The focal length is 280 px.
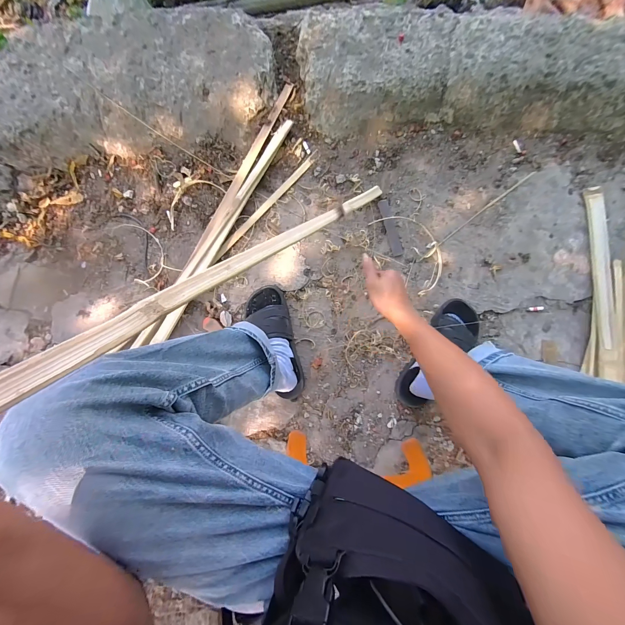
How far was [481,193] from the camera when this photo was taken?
71.3 centimetres

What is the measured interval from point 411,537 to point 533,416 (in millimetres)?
291

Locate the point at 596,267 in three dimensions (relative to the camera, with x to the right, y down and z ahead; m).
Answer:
(0.678, -0.107, 0.665)

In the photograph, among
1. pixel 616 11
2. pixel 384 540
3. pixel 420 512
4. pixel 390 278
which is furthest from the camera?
pixel 616 11

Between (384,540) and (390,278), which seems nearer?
(384,540)

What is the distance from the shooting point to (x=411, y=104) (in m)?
0.681

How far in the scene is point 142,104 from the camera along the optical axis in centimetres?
68.9

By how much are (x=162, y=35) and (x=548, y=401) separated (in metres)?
1.093

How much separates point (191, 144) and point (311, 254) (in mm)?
431

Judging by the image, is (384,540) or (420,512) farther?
(420,512)

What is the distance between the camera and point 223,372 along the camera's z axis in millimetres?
439

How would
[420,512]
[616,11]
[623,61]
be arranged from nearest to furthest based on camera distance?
[420,512] → [623,61] → [616,11]

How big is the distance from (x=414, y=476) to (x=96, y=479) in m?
0.527

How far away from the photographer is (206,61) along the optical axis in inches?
26.50

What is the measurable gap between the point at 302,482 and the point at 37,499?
27.2 cm

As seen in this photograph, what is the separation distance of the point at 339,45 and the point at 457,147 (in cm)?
37.5

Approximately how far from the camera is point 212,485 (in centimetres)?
29.3

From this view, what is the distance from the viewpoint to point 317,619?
0.668 ft

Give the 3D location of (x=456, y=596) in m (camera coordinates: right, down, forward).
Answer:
(0.111, 0.220, 0.216)

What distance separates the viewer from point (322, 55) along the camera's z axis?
664mm

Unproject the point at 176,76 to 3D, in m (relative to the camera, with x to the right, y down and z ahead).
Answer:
(-0.327, -0.570, 0.672)

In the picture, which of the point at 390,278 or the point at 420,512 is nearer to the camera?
the point at 420,512

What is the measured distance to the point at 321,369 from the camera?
71.2 centimetres
